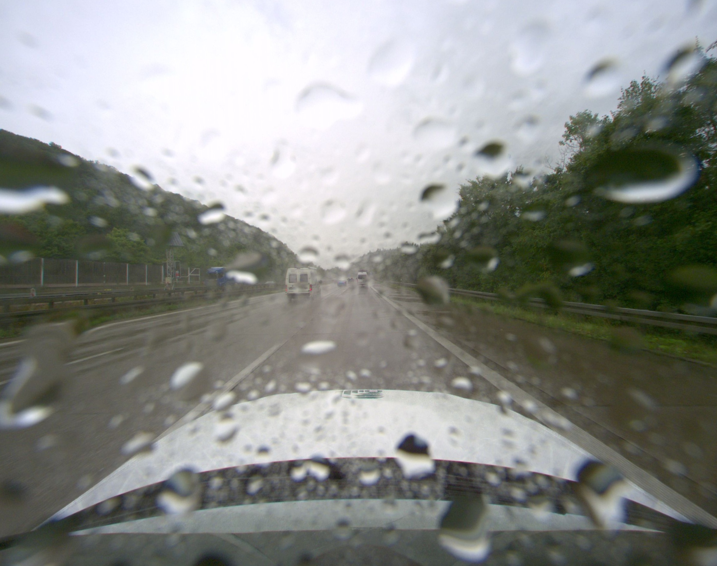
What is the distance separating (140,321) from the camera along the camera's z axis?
40.8 ft

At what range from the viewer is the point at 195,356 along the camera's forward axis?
617 centimetres

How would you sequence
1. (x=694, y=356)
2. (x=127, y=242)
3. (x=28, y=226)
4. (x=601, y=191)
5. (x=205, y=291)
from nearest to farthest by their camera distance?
(x=694, y=356), (x=601, y=191), (x=205, y=291), (x=28, y=226), (x=127, y=242)

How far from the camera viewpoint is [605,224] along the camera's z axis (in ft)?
42.6

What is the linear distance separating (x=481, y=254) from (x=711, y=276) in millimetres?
16252

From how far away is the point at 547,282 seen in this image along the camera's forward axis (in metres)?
15.3

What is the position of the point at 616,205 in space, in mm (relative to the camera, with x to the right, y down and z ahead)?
(9739, -2884, 11257)

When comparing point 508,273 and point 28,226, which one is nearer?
point 508,273

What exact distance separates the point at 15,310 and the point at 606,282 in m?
21.8

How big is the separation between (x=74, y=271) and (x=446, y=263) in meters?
46.0

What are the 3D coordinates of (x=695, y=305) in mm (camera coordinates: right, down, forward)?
(9921, 667, 8859)

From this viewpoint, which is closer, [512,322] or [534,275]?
[512,322]

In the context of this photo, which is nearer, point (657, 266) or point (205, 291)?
point (657, 266)

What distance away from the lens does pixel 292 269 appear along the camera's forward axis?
20.2 meters

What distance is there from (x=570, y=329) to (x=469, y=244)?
58.1 ft

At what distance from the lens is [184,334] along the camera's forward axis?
343 inches

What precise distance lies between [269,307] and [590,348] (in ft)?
47.6

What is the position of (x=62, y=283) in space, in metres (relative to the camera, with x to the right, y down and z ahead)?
(-35.91, 0.00, 35.28)

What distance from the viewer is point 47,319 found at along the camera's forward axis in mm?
10062

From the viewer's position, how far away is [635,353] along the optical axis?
599 centimetres

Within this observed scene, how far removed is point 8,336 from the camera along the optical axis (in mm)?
8745

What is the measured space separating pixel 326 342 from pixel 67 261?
150ft

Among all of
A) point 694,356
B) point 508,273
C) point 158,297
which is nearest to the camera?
point 694,356
